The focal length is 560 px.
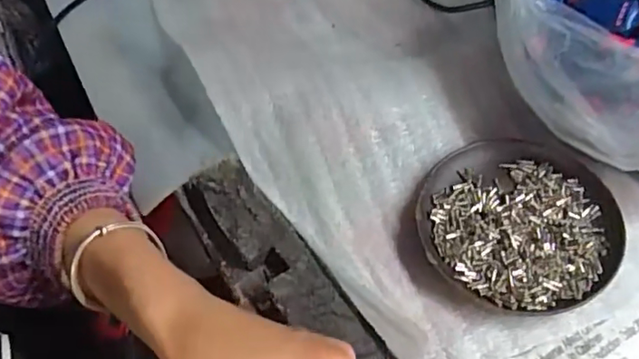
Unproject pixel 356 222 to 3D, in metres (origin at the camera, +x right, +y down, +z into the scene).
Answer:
(0.024, 0.028, 0.363)

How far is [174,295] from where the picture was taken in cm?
26.4

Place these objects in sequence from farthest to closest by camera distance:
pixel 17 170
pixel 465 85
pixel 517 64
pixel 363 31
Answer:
pixel 363 31 → pixel 465 85 → pixel 517 64 → pixel 17 170

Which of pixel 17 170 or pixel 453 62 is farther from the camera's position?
pixel 453 62

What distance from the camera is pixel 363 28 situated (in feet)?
1.529

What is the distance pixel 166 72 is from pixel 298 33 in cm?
11.1

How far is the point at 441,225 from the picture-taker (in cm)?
34.5

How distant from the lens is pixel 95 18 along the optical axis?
0.494 m

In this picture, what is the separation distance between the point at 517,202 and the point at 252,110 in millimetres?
187

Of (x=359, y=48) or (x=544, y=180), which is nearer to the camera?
(x=544, y=180)

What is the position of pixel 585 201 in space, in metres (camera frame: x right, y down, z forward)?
(0.164, 0.014, 0.345)

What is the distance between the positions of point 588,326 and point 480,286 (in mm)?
63

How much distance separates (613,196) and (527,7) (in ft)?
0.414

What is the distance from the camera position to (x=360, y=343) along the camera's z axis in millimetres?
306

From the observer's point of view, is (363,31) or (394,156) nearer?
(394,156)

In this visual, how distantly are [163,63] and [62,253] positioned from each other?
0.201 meters

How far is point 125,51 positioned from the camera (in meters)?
0.472

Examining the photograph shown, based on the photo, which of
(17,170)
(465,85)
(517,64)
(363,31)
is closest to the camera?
(17,170)

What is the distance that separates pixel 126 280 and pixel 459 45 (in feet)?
0.969

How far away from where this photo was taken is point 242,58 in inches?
17.41

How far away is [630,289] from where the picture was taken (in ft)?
1.051

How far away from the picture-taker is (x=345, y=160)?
1.245ft

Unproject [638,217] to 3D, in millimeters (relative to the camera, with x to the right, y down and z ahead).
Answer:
(196, 23, 343)
